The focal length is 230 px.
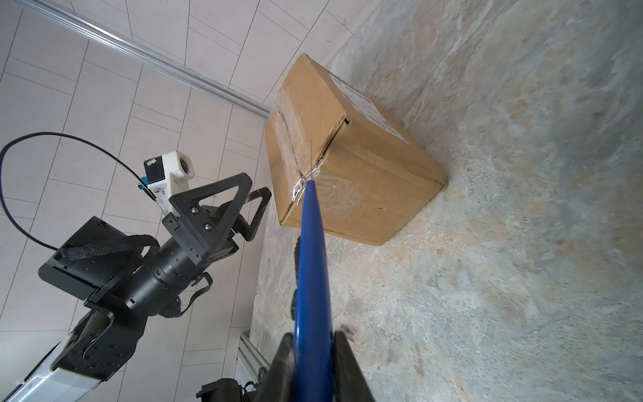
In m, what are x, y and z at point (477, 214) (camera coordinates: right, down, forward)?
(0.169, -0.002, 0.226)

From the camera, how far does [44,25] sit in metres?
0.570

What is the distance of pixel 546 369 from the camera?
0.168 meters

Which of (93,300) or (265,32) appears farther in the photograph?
(265,32)

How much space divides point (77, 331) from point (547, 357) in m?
0.458

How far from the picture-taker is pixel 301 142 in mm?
225

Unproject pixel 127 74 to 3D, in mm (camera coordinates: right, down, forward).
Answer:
(-523, -387, 649)

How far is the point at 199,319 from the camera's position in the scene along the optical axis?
0.691 m

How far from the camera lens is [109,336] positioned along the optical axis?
0.253 meters

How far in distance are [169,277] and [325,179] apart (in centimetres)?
21.4

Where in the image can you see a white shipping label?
[365,101]

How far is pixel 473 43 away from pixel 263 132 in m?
0.701

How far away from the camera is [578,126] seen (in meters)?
0.179

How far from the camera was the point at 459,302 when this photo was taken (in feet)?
0.740

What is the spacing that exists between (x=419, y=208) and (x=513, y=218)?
90 millimetres

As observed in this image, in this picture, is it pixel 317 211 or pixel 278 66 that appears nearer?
pixel 317 211

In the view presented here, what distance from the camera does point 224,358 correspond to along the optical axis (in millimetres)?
721
